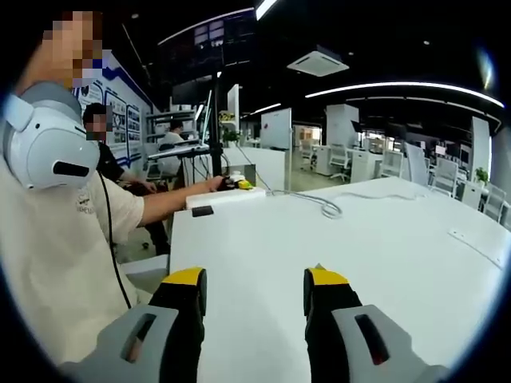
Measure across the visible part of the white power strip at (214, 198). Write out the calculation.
Actual size ≈ 22.6 cm
Edges: (186, 203), (265, 191)
Apparent size = √((265 − 186)² + (203 − 191)²) = 80 px
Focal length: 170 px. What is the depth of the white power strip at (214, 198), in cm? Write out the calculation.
Distance from the camera = focal length × actual size / apparent size = 170 × 22.6 / 80 = 48.0 cm
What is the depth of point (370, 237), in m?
0.26
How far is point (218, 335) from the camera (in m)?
0.12
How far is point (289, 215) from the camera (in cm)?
37.1
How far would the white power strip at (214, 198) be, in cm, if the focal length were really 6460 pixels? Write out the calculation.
Distance from the camera = focal length × actual size / apparent size = 6460 × 22.6 / 80 = 1825.0 cm
